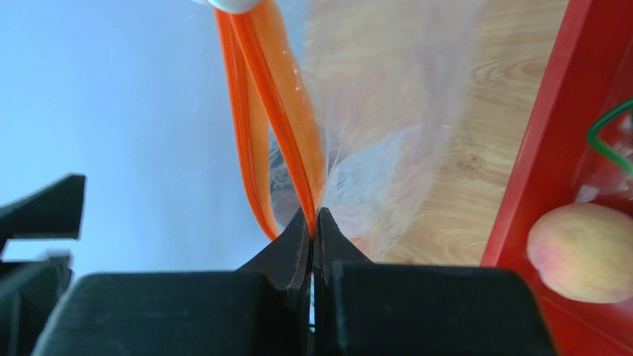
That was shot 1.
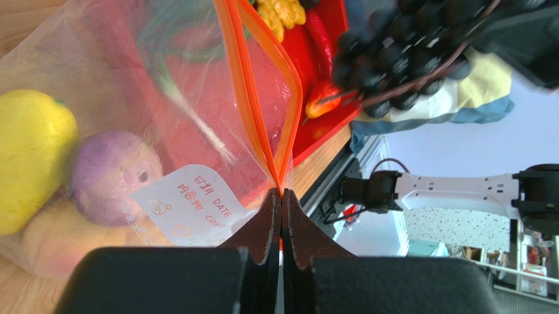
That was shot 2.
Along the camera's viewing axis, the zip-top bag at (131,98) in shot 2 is 12 inches out.
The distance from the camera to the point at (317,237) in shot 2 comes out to 3 inches.
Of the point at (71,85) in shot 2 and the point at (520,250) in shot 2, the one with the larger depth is the point at (520,250) in shot 2.
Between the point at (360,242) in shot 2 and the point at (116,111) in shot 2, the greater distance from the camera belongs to the point at (360,242) in shot 2.
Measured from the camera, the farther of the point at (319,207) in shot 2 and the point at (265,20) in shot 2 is the point at (319,207) in shot 2.
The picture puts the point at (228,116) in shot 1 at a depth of 26 inches.
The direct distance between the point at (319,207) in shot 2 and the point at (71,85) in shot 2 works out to 19 inches.
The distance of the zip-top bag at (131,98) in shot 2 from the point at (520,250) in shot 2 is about 178 inches.
